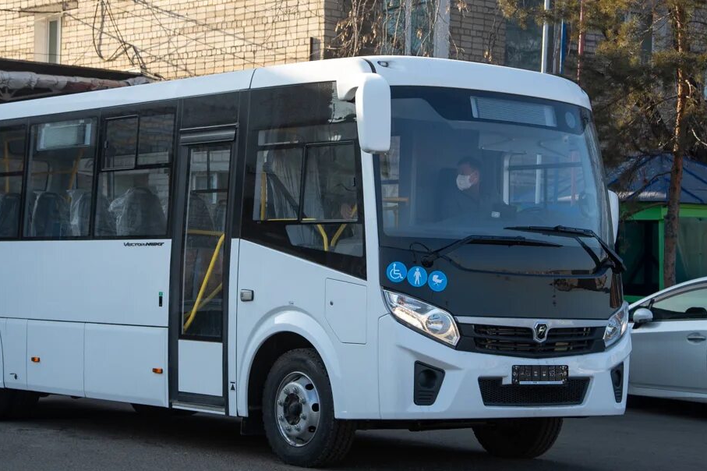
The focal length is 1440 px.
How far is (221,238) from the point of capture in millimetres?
10560

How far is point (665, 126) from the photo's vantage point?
699 inches

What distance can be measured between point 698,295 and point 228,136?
6373mm

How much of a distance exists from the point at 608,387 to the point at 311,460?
6.96 ft

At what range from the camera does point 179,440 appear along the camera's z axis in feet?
38.7

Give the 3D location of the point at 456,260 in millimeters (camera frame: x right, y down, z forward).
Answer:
(670, 165, 9386)

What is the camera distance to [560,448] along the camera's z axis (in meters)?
11.9

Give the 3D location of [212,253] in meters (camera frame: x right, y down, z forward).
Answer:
(-1.05, 0.13, 10.65)

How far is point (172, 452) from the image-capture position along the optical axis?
10.9 m

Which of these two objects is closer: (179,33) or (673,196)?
(673,196)

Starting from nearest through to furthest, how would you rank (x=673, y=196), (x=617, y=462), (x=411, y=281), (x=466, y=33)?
(x=411, y=281)
(x=617, y=462)
(x=673, y=196)
(x=466, y=33)

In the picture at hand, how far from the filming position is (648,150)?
58.6 feet

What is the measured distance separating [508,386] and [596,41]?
14.1 m

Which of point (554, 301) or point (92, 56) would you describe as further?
point (92, 56)

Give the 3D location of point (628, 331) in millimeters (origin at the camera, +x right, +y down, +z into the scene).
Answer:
(1974, 691, 10380)

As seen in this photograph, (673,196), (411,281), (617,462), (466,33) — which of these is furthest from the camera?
(466,33)

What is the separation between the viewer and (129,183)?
11558 millimetres

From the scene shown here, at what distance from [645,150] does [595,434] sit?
18.9 feet

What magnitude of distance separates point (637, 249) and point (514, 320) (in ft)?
38.2

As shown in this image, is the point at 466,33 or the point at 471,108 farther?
the point at 466,33

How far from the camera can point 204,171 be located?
10.8 meters

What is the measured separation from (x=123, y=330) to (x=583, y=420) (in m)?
5.29

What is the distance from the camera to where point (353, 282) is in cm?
946
